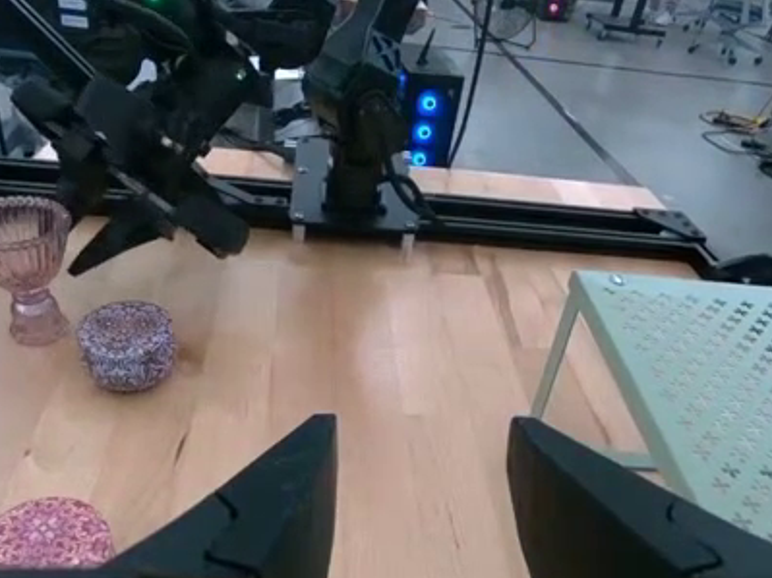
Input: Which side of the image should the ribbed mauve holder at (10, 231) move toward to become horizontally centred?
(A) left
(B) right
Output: (B)
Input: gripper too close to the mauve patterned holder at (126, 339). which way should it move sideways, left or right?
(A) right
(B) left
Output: (A)
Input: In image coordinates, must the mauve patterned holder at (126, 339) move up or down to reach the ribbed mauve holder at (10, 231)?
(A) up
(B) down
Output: (A)
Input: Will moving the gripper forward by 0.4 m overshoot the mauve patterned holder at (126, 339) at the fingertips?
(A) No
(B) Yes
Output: (B)
